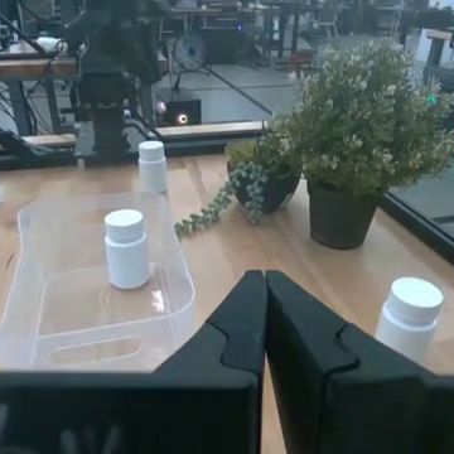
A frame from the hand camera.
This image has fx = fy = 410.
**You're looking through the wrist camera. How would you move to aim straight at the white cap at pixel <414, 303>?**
right by 12.7 cm and down by 9.6 cm

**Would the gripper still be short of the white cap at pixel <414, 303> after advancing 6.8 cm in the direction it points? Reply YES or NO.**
YES

